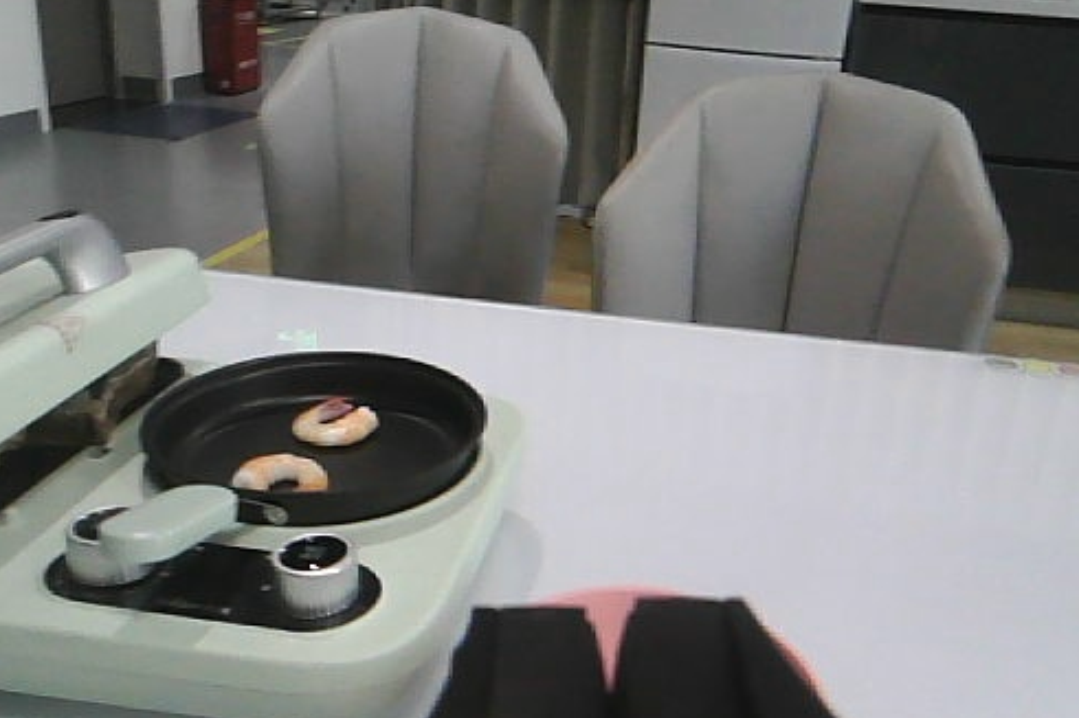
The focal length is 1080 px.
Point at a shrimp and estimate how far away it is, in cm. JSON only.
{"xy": [335, 424], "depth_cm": 55.5}
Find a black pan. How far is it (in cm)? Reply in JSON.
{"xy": [227, 416], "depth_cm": 56.9}
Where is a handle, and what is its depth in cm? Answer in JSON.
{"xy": [75, 244], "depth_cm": 51.4}
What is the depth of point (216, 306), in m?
0.900
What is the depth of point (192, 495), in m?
0.427
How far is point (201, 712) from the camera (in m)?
0.411
